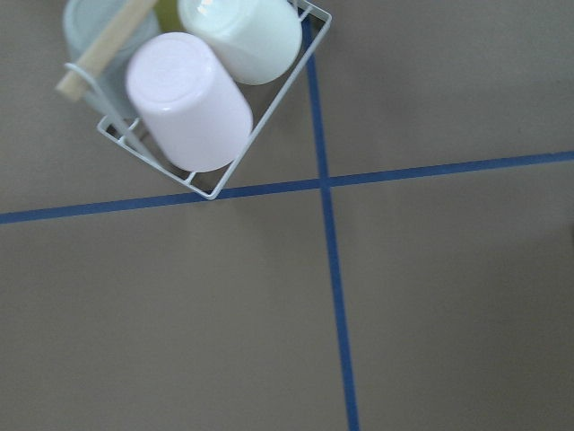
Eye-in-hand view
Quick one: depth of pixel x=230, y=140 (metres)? 0.300 m
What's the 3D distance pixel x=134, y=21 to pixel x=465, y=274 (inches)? 13.6 in
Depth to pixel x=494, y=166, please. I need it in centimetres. 41.3 cm
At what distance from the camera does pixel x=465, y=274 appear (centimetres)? 39.7 cm
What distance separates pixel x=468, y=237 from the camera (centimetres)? 40.3 cm
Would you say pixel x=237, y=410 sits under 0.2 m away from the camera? no
